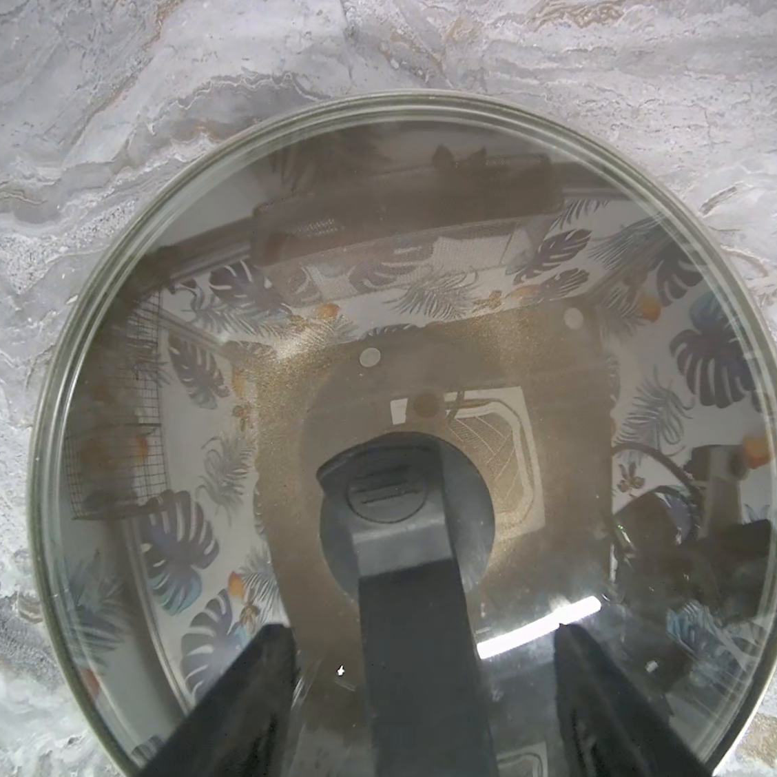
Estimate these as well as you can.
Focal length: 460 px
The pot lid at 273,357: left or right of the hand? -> left
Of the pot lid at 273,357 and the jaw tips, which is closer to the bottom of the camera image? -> the jaw tips
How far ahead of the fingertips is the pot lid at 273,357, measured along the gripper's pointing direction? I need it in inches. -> 7.2 inches
